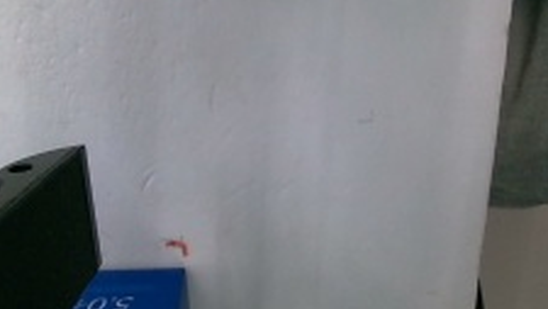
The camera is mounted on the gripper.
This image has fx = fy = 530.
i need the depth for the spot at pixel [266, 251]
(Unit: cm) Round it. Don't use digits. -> Twenty-five centimetres.
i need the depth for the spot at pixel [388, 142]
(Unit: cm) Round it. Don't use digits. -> Twenty-three centimetres.
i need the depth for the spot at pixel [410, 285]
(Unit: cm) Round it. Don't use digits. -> Twenty-six centimetres.
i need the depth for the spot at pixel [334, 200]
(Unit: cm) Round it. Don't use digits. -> Twenty-four centimetres.
